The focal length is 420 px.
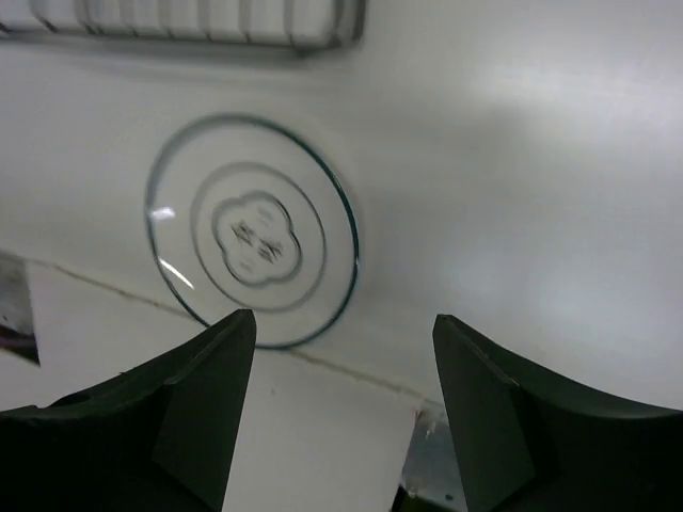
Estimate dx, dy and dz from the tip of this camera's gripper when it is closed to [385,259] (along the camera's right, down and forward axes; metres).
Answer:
(0.028, -0.023, 0.142)

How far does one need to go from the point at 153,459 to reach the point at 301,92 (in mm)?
245

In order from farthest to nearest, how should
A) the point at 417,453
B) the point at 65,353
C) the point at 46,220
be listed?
the point at 65,353
the point at 46,220
the point at 417,453

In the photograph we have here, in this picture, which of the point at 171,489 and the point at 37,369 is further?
the point at 37,369

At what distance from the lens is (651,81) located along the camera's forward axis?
0.21 metres

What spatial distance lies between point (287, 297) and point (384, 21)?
20.0 cm

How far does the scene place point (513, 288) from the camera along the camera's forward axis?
0.881 feet

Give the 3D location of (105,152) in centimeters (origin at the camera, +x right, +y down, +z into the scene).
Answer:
(-20.0, -9.0, 34.1)

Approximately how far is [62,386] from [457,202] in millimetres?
475

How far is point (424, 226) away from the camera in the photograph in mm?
274

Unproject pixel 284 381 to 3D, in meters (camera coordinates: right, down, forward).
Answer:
(-0.055, 0.102, 0.357)

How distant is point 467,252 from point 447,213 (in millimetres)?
28

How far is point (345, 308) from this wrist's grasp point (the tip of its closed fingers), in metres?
0.17

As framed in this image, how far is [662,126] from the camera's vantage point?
215mm

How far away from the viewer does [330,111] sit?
269 mm

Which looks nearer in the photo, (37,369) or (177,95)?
(177,95)

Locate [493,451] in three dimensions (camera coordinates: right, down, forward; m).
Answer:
(0.031, 0.041, 0.089)

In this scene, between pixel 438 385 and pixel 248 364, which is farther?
pixel 438 385

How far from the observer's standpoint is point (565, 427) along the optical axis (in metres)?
0.06

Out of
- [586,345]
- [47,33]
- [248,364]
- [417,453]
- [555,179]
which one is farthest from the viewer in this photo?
[47,33]

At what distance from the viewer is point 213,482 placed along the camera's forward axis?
104 millimetres

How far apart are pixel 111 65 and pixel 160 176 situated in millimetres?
87

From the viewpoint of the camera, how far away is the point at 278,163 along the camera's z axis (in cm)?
29.2

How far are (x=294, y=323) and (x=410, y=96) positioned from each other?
188mm

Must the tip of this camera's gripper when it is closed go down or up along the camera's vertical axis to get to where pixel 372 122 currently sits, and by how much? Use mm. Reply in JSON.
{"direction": "up", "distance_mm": 109}

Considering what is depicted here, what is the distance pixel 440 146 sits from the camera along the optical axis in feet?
0.83

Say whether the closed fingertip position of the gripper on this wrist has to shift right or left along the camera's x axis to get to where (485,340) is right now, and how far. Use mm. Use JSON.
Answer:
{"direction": "right", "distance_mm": 39}
